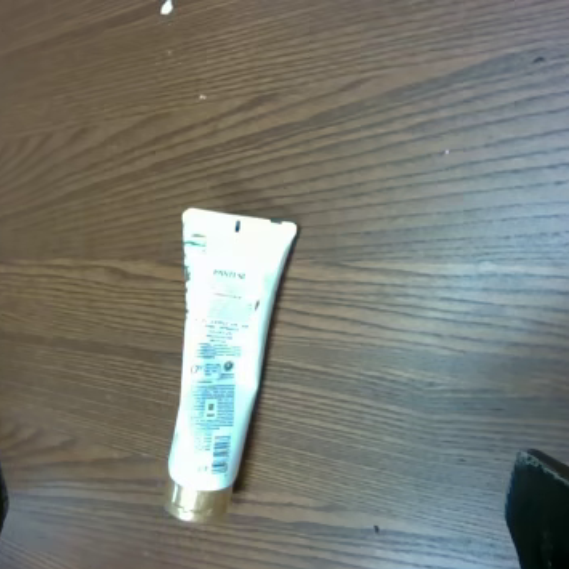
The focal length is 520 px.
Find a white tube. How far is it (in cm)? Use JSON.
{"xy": [234, 246], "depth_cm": 35.3}
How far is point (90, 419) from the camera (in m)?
0.467
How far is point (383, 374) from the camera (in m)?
0.333
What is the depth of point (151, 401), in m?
0.431
